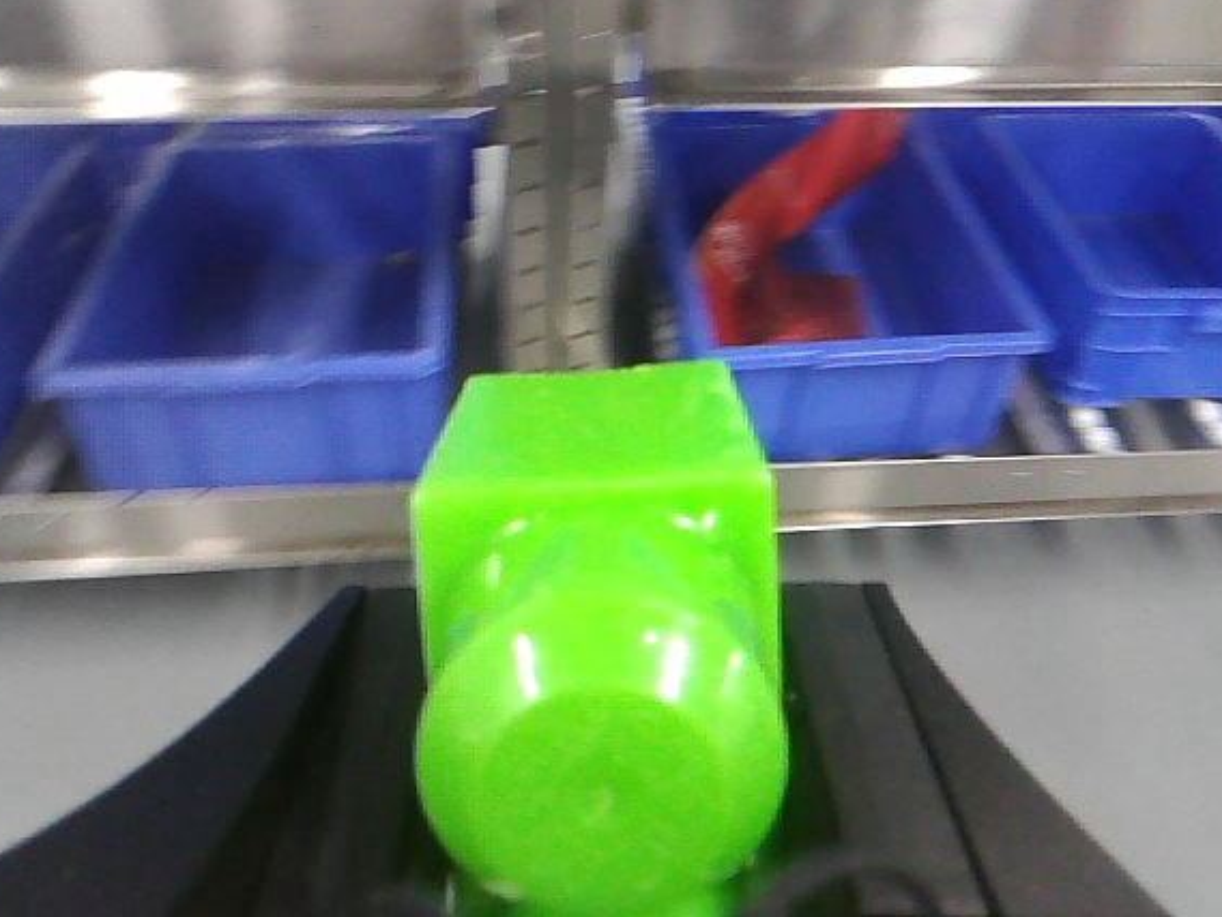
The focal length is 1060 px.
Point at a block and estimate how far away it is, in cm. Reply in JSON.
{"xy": [587, 531], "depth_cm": 9.5}
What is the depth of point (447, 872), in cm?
9.3
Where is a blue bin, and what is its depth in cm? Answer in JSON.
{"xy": [877, 394], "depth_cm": 99.3}
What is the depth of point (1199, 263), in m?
1.406
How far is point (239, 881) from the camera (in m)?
0.076
